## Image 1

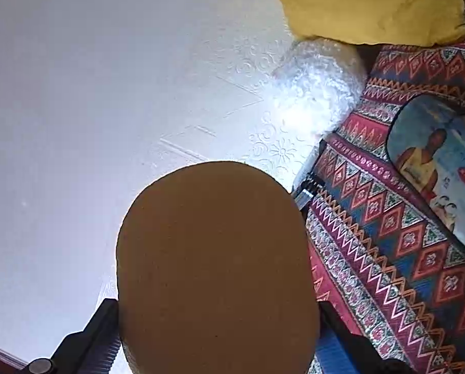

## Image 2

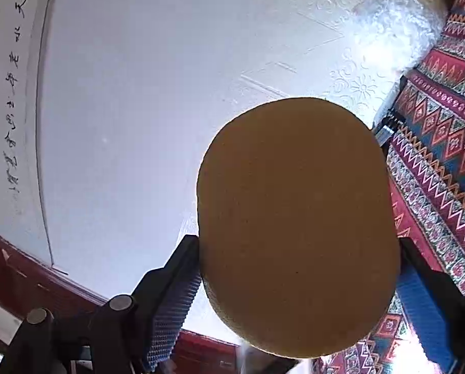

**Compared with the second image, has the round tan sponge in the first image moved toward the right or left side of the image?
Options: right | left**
left

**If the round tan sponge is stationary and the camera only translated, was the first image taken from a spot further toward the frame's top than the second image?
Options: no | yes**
yes

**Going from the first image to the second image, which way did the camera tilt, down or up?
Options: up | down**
down

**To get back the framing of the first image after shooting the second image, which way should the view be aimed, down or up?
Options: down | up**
up

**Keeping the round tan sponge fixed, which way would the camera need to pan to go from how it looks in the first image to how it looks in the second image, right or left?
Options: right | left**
left

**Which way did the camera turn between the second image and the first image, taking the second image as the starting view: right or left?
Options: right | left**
right

